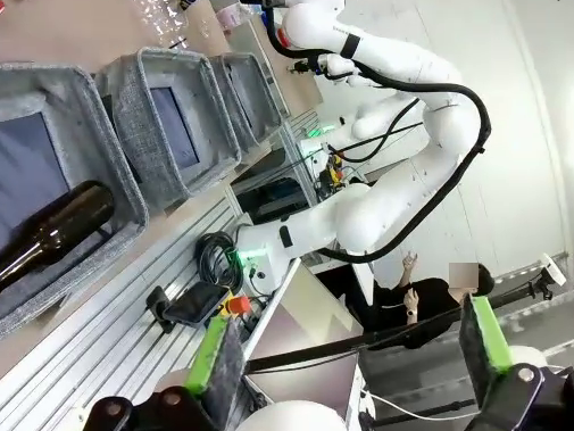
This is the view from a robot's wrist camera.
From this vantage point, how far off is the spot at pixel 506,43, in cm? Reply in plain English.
The spot at pixel 506,43 sits 284.8 centimeters from the camera.

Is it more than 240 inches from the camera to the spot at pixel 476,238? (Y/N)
N

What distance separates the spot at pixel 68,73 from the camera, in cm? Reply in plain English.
The z-distance from the camera to the spot at pixel 68,73 is 42.1 centimeters.

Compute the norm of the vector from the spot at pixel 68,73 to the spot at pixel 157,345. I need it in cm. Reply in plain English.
The real-world distance between the spot at pixel 68,73 and the spot at pixel 157,345 is approximately 51.4 centimeters.

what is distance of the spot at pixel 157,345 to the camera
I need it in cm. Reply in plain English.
Seen from the camera, the spot at pixel 157,345 lies at a depth of 72.6 centimeters.

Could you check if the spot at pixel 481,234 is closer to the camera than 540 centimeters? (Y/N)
Y

